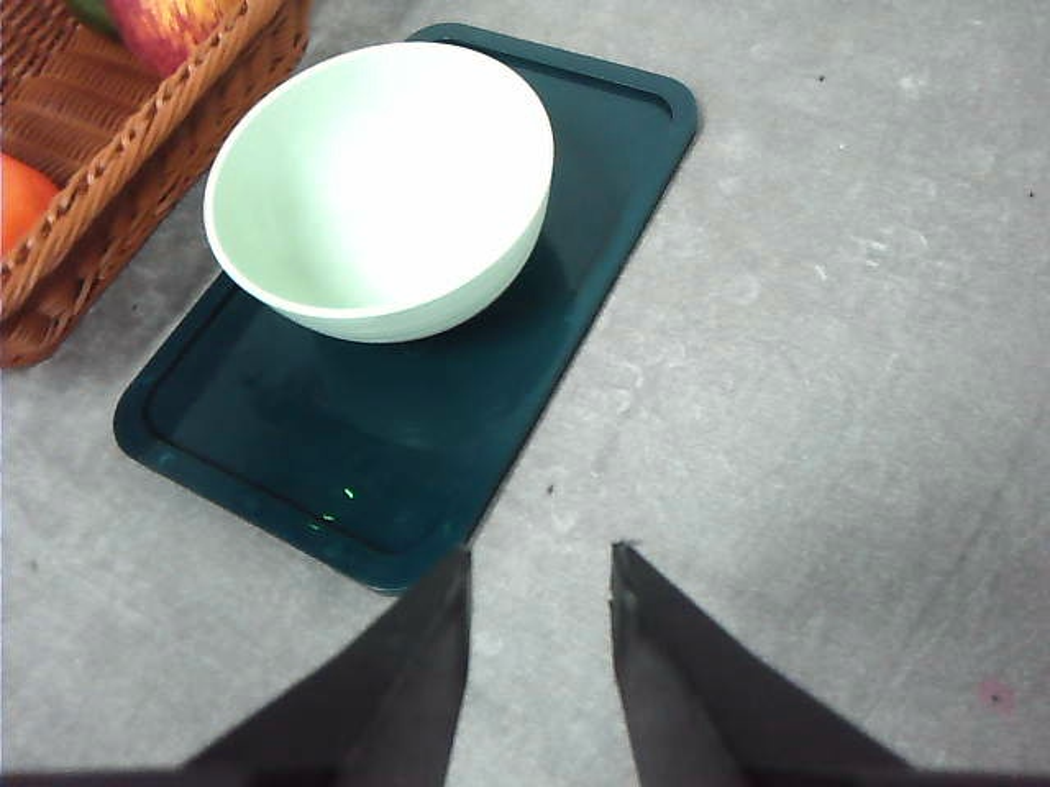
Can you tell how far the bowl is from the camera?
A: 51.5 cm
B: 32.8 cm
C: 80.8 cm
=> B
Can you tell how far the tray at (369, 454) is from the camera?
A: 29.2 cm
B: 56.9 cm
C: 15.0 cm
=> A
The bowl: how wide?
A: 12.3 cm
B: 23.8 cm
=> A
